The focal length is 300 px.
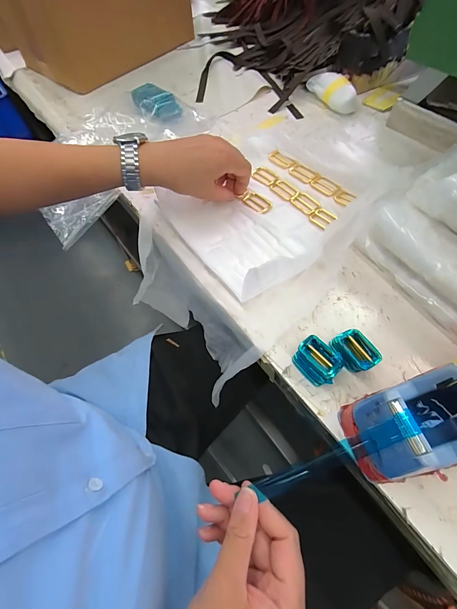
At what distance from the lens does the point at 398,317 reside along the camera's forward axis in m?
0.372

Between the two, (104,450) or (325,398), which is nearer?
(104,450)

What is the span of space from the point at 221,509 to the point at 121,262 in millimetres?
1307

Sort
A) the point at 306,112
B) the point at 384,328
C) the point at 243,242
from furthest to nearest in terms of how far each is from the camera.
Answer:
the point at 306,112
the point at 243,242
the point at 384,328

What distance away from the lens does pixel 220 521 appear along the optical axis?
26.3cm

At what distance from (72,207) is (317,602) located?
69.2 cm

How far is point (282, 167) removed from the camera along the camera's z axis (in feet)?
1.697

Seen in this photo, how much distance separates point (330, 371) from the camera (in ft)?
1.046

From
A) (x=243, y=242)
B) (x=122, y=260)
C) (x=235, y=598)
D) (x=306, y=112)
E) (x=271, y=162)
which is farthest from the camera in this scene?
(x=122, y=260)

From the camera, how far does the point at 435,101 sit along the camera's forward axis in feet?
1.604

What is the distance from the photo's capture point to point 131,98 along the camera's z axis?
0.618 metres

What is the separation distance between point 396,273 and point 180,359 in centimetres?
33.2

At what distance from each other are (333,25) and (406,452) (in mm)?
831

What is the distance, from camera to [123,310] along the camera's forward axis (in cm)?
135.3

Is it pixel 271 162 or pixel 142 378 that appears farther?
pixel 271 162

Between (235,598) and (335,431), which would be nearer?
(235,598)

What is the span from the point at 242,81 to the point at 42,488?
2.588ft

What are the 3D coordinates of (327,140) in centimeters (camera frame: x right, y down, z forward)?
(18.3, -30.3, 56.0)

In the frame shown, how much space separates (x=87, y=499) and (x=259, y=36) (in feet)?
3.237

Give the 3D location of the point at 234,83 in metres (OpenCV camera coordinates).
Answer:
(0.013, -0.491, 0.672)

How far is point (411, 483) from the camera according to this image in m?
0.283

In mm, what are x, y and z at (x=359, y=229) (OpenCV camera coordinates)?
(169, -97, 390)

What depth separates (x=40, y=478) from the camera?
202 millimetres
